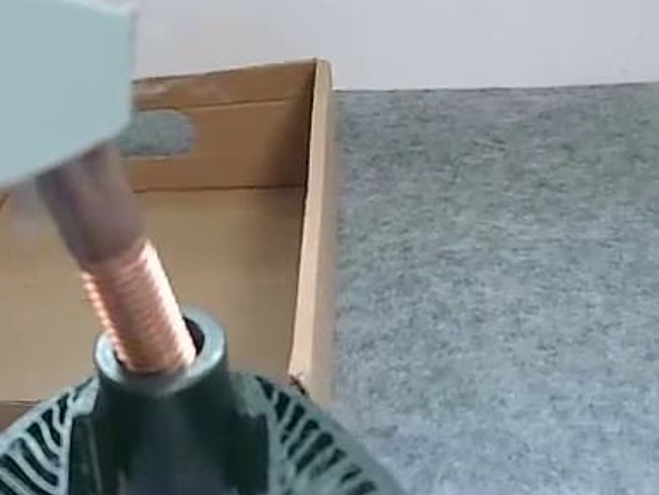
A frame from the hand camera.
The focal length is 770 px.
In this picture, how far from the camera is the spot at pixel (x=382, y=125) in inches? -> 16.4 inches
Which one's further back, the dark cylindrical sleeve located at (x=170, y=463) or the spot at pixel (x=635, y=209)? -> the spot at pixel (x=635, y=209)
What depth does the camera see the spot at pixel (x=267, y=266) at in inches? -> 13.2 inches
